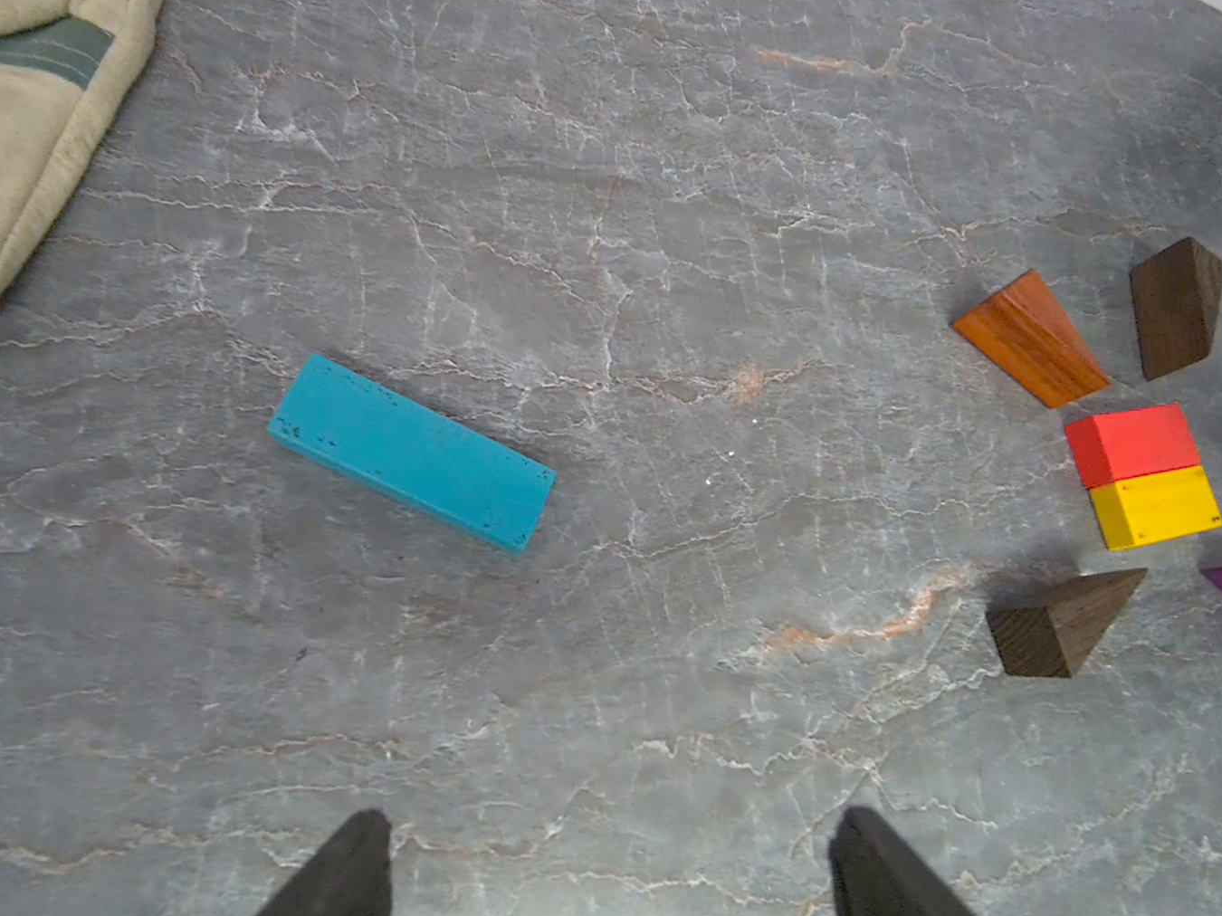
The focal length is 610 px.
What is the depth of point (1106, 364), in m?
0.32
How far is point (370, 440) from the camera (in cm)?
20.2
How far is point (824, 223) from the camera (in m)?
0.29
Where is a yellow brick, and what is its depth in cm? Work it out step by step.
Position in the image: (1157, 508)
Opposite edges: (1099, 521), (1213, 494)
Span in pixels = sqrt((1213 - 1099)^2 + (521 - 494)^2) = 117 px
Real span ≈ 5.8 cm
Depth = focal length * real span / span in pixels = 610 * 5.8 / 117 = 30.2 cm
